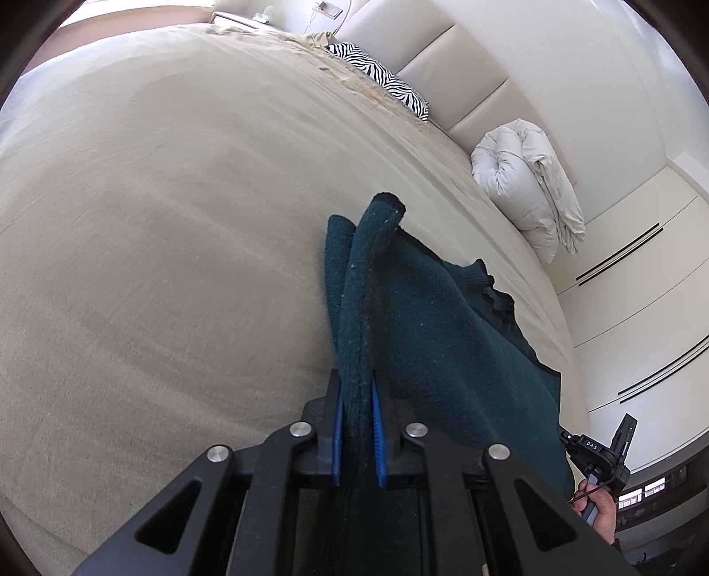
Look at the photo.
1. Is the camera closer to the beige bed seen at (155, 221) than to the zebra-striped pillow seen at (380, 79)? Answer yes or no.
Yes.
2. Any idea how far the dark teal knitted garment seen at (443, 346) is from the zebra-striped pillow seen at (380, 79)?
125.8 centimetres.
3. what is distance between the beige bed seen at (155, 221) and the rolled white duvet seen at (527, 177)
123.6 centimetres.
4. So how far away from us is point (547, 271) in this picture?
186.1 centimetres.
